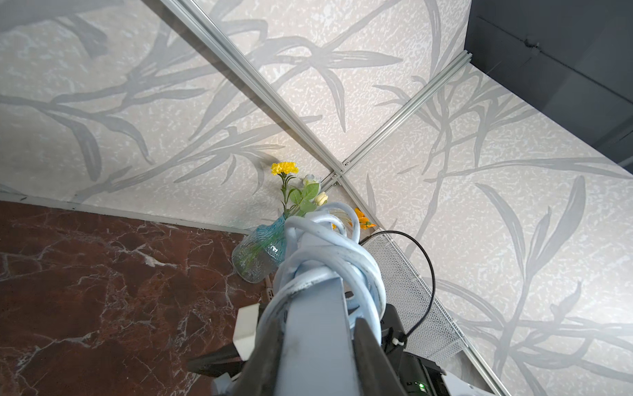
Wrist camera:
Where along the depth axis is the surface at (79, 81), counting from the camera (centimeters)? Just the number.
33.3

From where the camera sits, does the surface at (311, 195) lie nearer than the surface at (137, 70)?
no

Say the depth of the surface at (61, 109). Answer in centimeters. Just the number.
34.4

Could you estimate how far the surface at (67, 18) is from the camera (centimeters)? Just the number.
28.6

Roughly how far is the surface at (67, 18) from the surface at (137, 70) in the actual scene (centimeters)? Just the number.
8.2

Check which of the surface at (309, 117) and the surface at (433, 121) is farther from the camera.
surface at (433, 121)

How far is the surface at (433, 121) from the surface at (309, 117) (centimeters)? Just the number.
47.4

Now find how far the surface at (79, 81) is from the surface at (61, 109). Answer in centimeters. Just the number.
5.2

